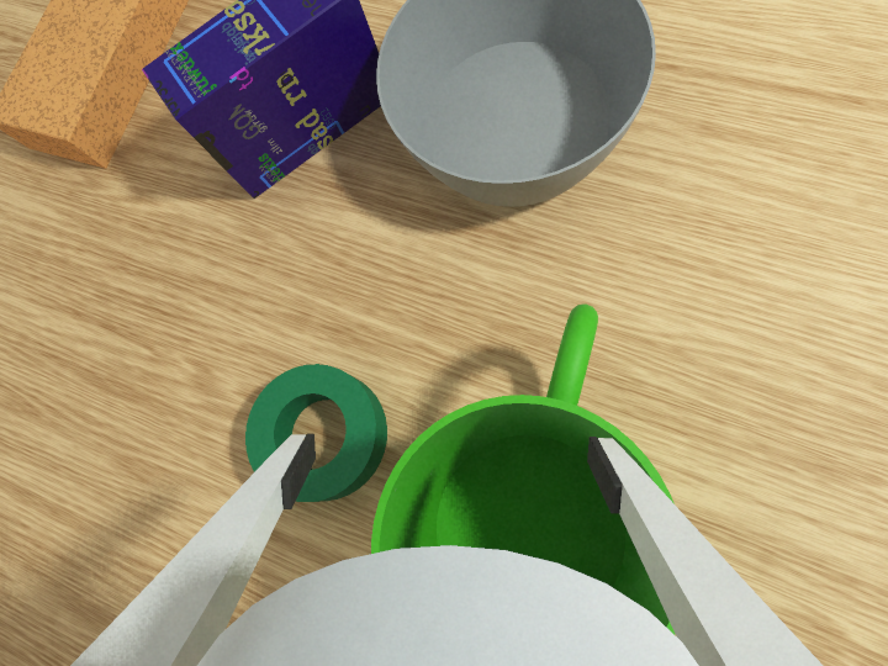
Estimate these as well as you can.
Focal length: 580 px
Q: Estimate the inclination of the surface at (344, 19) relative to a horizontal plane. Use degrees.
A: 90 deg
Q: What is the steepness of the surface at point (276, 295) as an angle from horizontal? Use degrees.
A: 0 deg
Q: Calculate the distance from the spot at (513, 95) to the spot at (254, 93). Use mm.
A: 123 millimeters
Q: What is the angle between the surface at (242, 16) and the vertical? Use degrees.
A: 90 deg
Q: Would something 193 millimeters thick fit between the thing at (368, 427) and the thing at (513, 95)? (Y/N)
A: N
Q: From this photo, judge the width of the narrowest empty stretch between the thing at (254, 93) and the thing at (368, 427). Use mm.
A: 100 millimeters
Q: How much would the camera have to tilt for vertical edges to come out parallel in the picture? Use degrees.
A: 73 deg
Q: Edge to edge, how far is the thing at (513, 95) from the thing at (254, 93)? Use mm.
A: 8 millimeters
